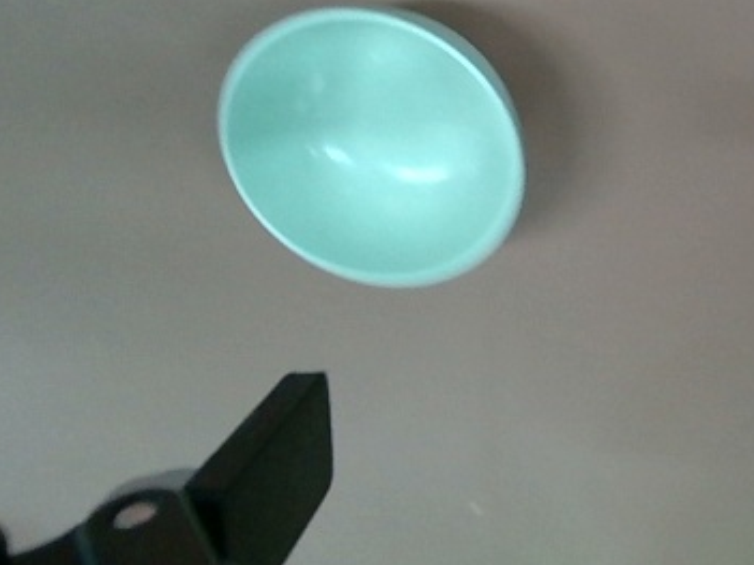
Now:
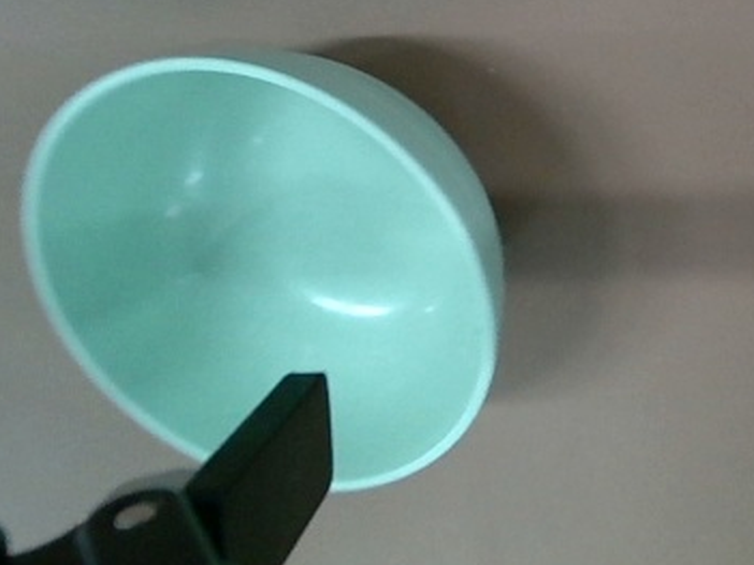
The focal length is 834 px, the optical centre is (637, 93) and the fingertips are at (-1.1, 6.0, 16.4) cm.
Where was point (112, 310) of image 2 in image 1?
[258, 154]
